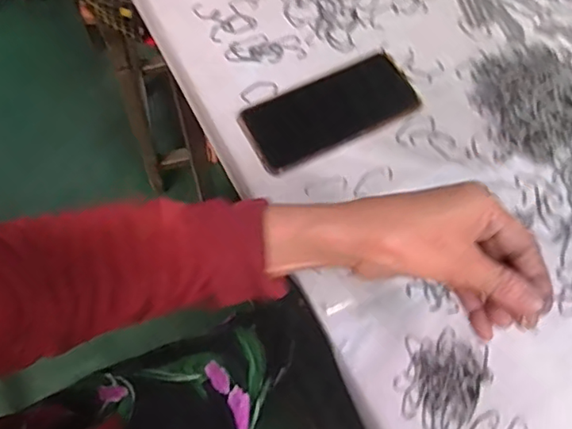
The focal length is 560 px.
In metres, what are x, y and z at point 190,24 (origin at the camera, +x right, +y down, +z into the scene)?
(-0.102, -0.202, 0.591)

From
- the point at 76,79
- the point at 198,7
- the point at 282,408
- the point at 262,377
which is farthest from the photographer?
the point at 76,79

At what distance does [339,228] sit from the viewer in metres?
0.317

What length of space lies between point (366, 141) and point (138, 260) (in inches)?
11.31

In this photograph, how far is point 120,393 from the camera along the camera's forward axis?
53.2 centimetres

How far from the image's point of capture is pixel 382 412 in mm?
459

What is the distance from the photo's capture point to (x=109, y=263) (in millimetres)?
334

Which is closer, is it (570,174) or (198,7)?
(570,174)

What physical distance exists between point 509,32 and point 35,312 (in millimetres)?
537

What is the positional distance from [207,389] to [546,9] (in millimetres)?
542

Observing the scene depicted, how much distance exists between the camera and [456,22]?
609mm

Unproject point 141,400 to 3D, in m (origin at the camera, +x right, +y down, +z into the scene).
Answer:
(-0.138, 0.177, 0.535)

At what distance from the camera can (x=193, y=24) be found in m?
0.592

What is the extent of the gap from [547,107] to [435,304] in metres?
0.217

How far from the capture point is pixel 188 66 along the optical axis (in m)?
0.566

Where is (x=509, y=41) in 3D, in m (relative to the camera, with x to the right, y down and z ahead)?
(0.234, -0.181, 0.599)

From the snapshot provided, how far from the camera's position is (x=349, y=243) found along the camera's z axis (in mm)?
317

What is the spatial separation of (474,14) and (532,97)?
5.24 inches

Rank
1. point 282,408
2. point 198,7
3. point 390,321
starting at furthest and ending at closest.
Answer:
point 282,408 → point 198,7 → point 390,321

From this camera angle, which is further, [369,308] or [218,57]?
[218,57]

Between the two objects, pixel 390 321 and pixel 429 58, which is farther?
pixel 429 58

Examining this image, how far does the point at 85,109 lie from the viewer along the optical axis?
1529 millimetres

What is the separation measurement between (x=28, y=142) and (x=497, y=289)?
148.3cm
